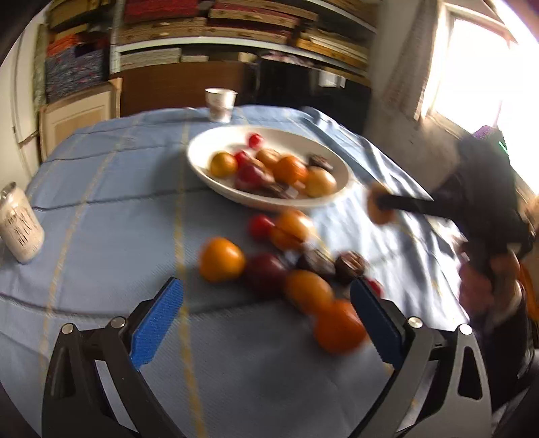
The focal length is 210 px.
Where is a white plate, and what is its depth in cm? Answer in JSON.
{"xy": [231, 139], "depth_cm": 36.1}
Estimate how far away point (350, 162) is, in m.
0.411
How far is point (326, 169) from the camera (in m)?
0.332
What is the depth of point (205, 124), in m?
0.458
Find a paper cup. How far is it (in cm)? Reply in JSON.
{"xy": [219, 99], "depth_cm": 43.3}
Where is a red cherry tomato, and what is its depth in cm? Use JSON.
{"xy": [261, 225], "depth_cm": 21.0}
